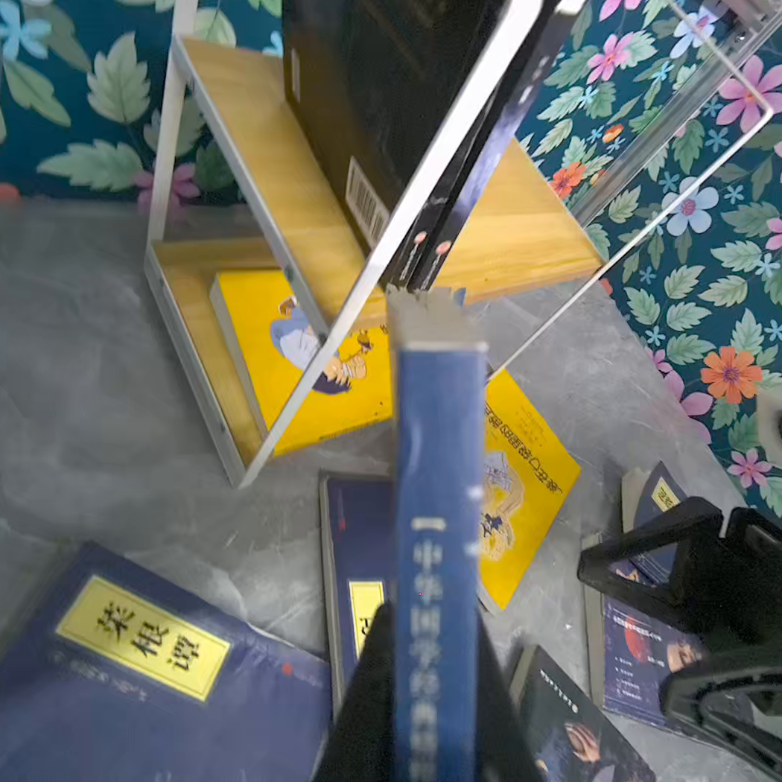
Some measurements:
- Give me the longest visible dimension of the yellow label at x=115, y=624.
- ~91 mm
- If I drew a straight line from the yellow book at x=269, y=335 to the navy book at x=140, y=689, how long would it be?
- ~226 mm
